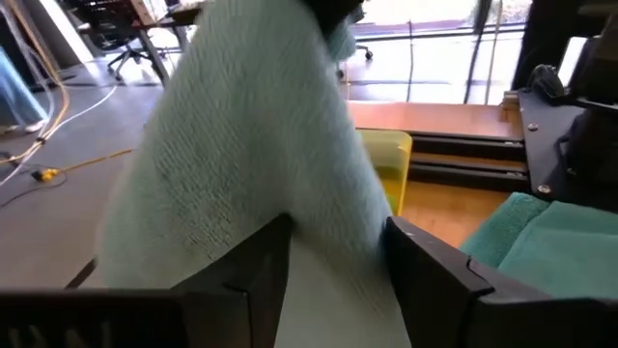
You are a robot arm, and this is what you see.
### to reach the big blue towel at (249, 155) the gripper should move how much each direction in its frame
left: 31 millimetres; up: 27 millimetres; forward: 4 millimetres

